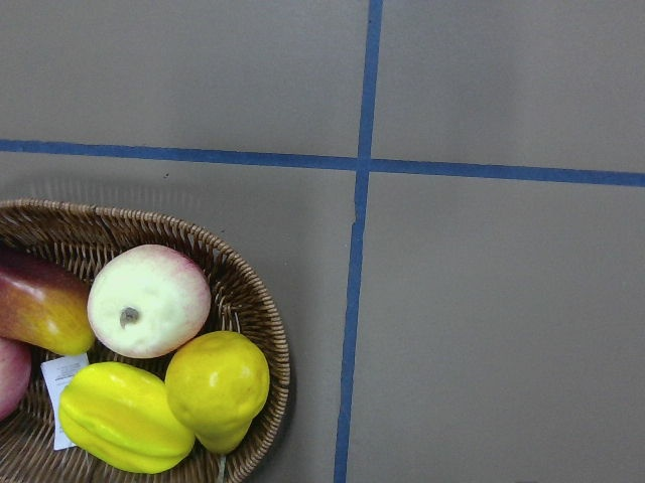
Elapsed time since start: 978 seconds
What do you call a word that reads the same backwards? A palindrome
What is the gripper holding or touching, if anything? Nothing that can be seen
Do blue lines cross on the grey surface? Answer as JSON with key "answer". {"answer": "yes"}
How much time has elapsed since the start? 978 seconds have elapsed since the start.
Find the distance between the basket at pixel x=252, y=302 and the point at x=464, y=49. 9.8 inches
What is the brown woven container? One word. Basket
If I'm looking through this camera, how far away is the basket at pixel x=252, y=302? 13.9 inches
